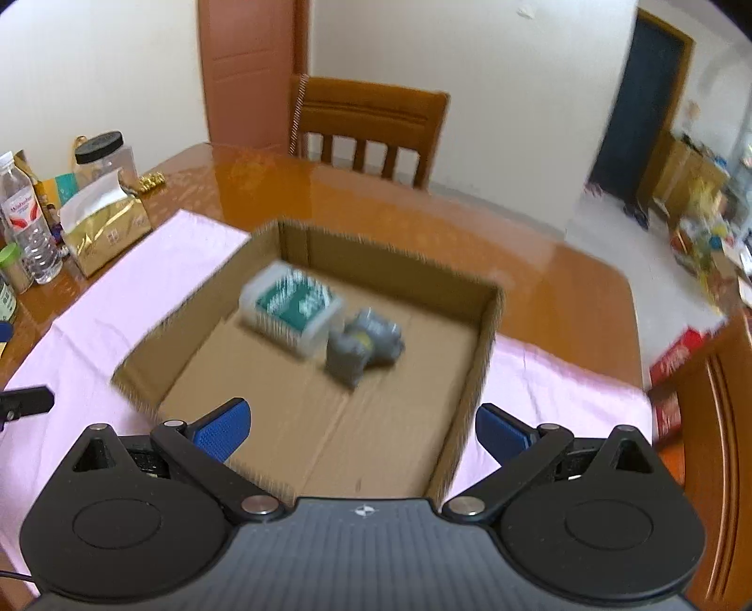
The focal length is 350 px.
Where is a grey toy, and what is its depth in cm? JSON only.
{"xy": [369, 340], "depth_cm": 28.7}
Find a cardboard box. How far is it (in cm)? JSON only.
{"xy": [390, 438], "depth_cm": 27.1}
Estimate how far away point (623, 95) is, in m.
2.127
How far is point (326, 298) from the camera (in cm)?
31.2
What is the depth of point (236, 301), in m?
0.346
